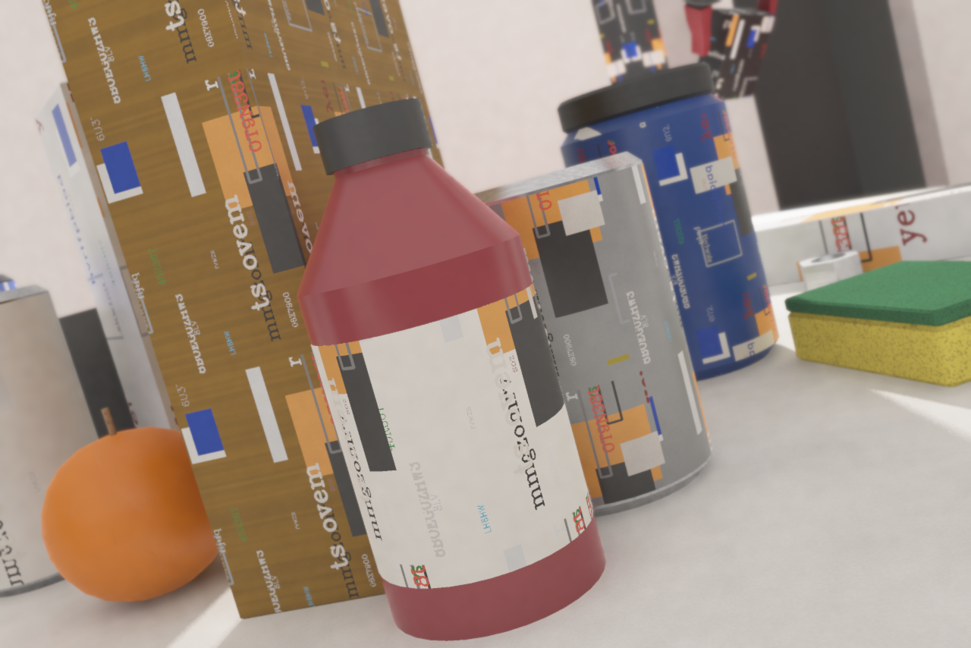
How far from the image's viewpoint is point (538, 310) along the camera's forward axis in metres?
0.264

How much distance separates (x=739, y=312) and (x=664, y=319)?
141 mm

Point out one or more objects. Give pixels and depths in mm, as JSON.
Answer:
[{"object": "sponge", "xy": [890, 322], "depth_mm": 364}, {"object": "nut", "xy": [830, 268], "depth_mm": 567}]

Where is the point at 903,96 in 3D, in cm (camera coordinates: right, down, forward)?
(121.9, -66.2, 281.9)

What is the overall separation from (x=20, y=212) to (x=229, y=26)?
521.8 cm

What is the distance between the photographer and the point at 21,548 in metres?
0.396

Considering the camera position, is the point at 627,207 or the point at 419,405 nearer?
the point at 419,405

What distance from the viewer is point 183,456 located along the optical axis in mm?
342

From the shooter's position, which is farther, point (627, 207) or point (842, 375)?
point (842, 375)

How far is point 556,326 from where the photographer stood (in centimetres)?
29.9

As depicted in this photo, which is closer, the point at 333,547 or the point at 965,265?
the point at 333,547

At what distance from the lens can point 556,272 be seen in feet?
0.970

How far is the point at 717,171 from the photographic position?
43.4 centimetres

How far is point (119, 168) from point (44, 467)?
172 mm

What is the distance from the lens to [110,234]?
0.400 m

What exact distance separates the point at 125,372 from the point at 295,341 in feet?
0.658

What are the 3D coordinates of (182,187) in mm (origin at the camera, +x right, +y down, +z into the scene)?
(-89, -40, 283)

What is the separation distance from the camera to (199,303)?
0.289m
